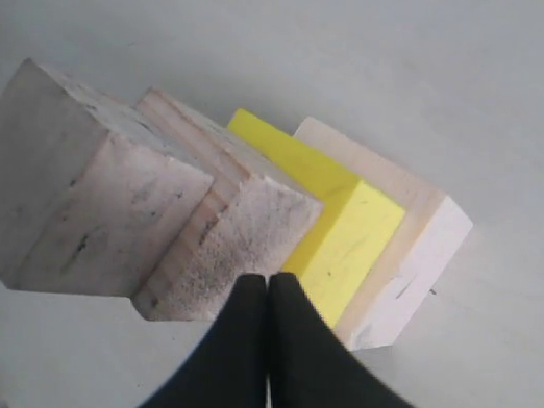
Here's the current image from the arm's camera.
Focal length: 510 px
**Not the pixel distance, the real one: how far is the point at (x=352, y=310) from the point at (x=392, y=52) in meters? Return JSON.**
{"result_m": 0.178}

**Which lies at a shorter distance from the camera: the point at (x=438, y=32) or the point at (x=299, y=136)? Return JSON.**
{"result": "point at (x=299, y=136)"}

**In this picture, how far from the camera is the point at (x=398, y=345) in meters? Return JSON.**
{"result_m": 0.294}

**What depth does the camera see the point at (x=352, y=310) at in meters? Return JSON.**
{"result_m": 0.226}

